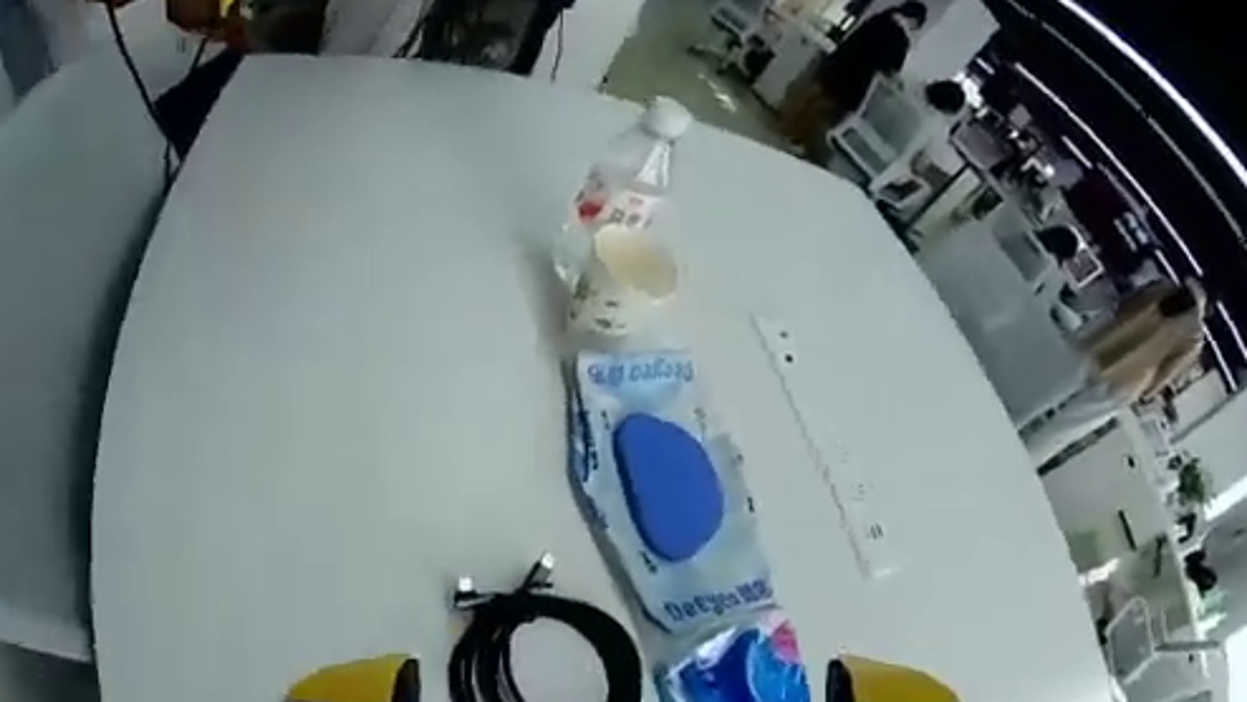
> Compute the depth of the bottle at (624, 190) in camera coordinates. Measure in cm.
36.2 cm, roughly.
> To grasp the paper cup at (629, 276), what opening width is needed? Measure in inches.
I'd put it at 2.7 in.
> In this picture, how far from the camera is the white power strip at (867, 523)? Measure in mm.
I'd say 456 mm.
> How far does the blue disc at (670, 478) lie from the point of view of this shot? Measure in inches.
14.6 in.
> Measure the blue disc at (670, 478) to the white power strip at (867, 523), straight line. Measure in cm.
Best guess: 22.3 cm.
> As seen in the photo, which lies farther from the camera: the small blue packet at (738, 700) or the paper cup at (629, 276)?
the paper cup
